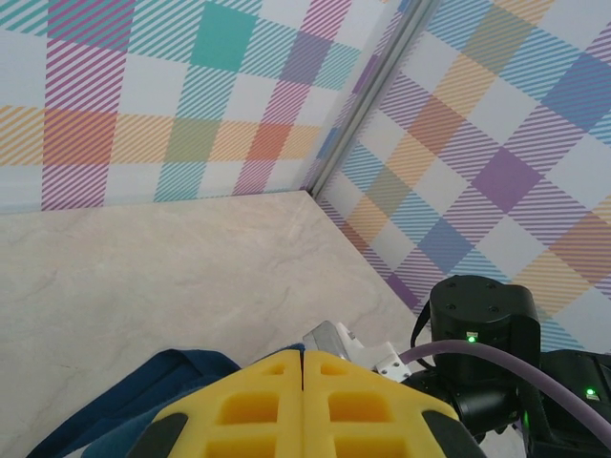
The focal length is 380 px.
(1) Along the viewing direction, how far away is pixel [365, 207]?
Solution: Its depth is about 90.0 centimetres.
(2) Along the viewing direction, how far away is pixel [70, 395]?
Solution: Its depth is about 39.5 centimetres.
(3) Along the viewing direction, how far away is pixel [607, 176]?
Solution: Its depth is about 57.4 centimetres.
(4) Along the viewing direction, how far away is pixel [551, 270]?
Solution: Its depth is about 64.5 centimetres.
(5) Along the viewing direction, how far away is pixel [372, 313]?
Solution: Its depth is about 70.6 centimetres.
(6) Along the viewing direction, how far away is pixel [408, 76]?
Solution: Its depth is about 77.7 centimetres.
